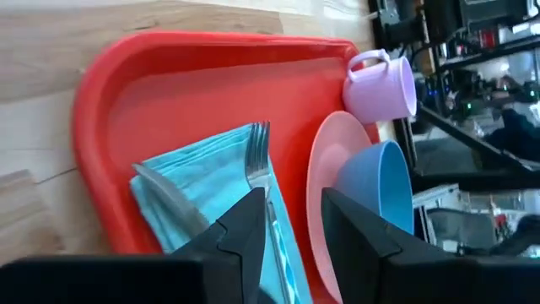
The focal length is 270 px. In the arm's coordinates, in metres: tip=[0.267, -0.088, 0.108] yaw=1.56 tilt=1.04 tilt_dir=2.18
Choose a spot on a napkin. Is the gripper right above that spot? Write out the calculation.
Napkin: pixel (203, 165)
Where the gripper would land: (152, 201)
Error right in the image ≈ 0.036 m
Error up in the image ≈ 0.026 m
Image right, in the arm's axes = (cos(yaw), sin(yaw)) = (cos(1.56), sin(1.56)) = (0.011, 1.000)
Image up, in the arm's axes = (-sin(yaw), cos(yaw)) = (-1.000, 0.011)
Move = error right × image right + error up × image up = 0.036 × (0.011, 1.000) + 0.026 × (-1.000, 0.011) = (-0.026, 0.036) m
Goal = tip + move = (0.267, -0.088) + (-0.026, 0.036) = (0.241, -0.052) m
Length of the move = √((-0.026)² + 0.036²) = 0.044 m
Lined up (within 0.02 m)? 0.044 ≥ 0.02, so no
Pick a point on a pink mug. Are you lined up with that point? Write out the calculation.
Pink mug: pixel (380, 91)
Where the gripper would land: (152, 201)
Error right in the image ≈ 0.282 m
Error up in the image ≈ 0.151 m
Image right, in the arm's axes = (cos(yaw), sin(yaw)) = (cos(1.56), sin(1.56)) = (0.011, 1.000)
Image up, in the arm's axes = (-sin(yaw), cos(yaw)) = (-1.000, 0.011)
Move = error right × image right + error up × image up = 0.282 × (0.011, 1.000) + 0.151 × (-1.000, 0.011) = (-0.148, 0.284) m
Goal = tip + move = (0.267, -0.088) + (-0.148, 0.284) = (0.119, 0.196) m
Length of the move = √((-0.148)² + 0.284²) = 0.320 m
Lined up (within 0.02 m)? 0.320 ≥ 0.02, so no
